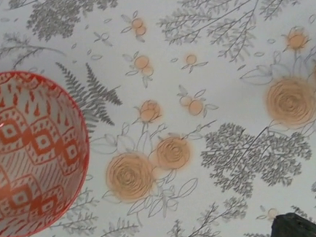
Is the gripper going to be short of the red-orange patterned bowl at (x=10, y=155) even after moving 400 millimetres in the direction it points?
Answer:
No.
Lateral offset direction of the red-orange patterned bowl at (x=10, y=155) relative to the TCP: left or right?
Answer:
left
